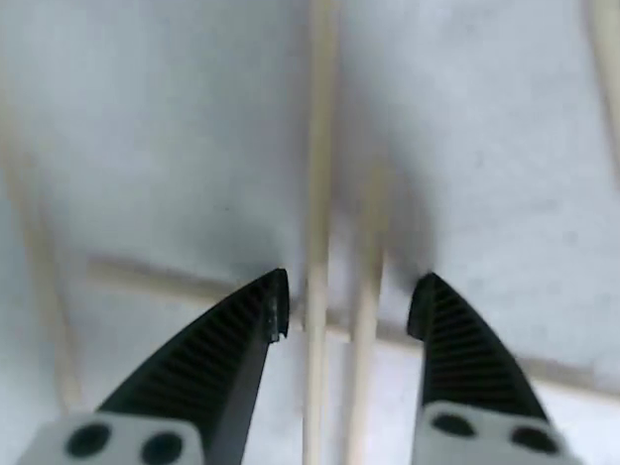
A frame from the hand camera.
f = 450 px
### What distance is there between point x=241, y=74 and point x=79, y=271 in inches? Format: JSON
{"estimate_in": 2.7}

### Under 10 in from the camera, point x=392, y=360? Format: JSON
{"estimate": true}

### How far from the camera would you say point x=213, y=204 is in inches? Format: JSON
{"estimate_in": 4.6}

